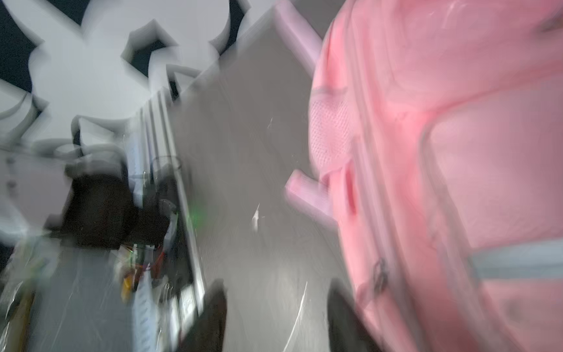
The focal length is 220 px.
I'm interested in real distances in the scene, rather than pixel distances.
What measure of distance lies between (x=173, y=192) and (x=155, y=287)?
0.14m

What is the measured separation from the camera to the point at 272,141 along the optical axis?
1.045 feet

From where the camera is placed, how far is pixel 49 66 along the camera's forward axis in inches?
15.45

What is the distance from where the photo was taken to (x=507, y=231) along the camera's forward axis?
0.320 feet

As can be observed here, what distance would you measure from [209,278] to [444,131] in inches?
11.33

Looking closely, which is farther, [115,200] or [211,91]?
[211,91]

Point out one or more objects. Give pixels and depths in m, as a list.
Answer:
- bag (468, 162): 0.109 m

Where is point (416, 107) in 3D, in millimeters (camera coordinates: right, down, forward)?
(83, -40, 135)

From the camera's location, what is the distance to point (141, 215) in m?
0.30

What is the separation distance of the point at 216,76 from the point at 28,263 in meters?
0.50

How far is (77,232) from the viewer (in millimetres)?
223

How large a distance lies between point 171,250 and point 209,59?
37.6 centimetres

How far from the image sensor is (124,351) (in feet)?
0.98

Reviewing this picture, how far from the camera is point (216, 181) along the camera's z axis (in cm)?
34.2

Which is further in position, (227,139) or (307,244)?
(227,139)

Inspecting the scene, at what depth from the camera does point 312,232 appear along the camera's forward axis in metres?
0.25

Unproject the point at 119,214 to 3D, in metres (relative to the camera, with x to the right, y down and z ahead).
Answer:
(-0.194, 0.043, 0.259)

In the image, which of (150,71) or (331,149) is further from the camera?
(150,71)
